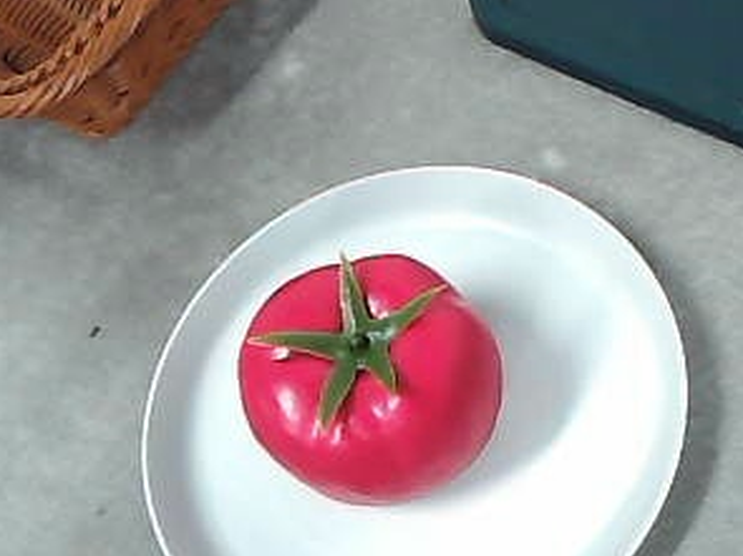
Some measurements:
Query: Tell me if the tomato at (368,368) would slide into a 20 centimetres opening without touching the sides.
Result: Yes
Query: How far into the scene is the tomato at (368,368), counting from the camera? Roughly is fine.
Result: 33 centimetres
